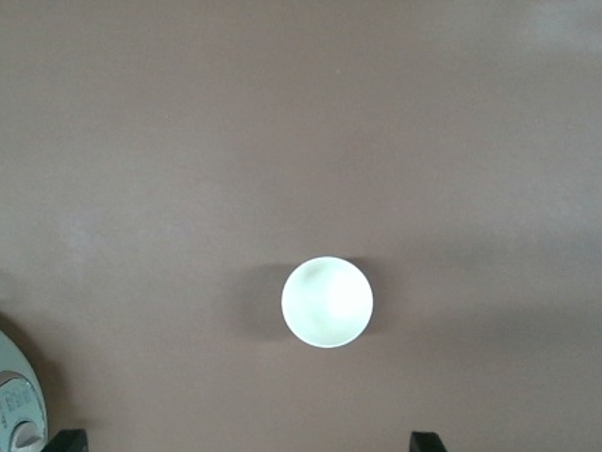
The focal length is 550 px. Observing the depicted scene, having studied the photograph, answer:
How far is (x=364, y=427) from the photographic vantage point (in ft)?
1.779

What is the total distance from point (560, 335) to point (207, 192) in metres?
0.382

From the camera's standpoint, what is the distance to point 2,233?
1.790 ft

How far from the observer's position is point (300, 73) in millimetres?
553

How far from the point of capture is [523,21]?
0.556 meters

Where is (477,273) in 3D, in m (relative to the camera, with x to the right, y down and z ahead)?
(0.176, 0.048, 0.548)

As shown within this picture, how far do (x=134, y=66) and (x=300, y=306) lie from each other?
296mm

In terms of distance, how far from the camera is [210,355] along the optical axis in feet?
1.784

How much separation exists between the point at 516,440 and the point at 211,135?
433 millimetres

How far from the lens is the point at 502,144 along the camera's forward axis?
1.812 ft

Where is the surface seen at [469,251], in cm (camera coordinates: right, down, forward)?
(16.7, 2.6, 54.9)

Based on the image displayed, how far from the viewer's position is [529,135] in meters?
0.553

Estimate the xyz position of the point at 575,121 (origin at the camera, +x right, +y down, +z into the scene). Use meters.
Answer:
(0.273, -0.103, 0.553)

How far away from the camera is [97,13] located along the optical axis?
55.4 centimetres

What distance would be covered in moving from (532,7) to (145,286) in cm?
47.6

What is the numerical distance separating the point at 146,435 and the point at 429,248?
0.344 metres

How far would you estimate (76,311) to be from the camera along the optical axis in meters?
0.544

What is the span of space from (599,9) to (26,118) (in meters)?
0.585
